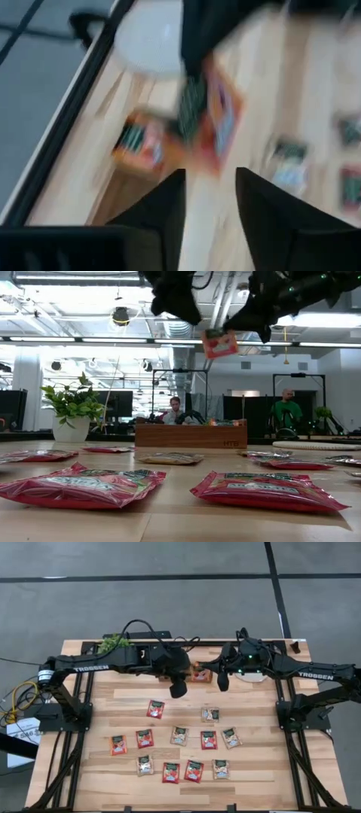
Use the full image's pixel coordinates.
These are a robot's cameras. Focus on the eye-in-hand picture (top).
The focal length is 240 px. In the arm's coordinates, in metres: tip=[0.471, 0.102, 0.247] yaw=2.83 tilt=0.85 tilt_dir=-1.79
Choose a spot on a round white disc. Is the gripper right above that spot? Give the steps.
Round white disc: pixel (150, 37)
Spot straight below the gripper: (216, 240)
Error right in the image: about -0.108 m
Error up in the image: about 0.349 m
Image right, in the arm's axes = (cos(yaw), sin(yaw)) = (cos(2.83), sin(2.83)) = (-0.952, 0.307)
Image up, in the arm's axes = (-sin(yaw), cos(yaw)) = (-0.307, -0.952)
Move = error right * image right + error up * image up = -0.108 * (-0.952, 0.307) + 0.349 * (-0.307, -0.952) = (-0.004, -0.365) m
Target = tip + move = (0.471, 0.102) + (-0.004, -0.365) = (0.467, -0.263) m
Distance to move = sqrt((-0.004)^2 + (-0.365)^2) = 0.365 m
Lined up (within 0.02 m)? 0.365 >= 0.02, so no
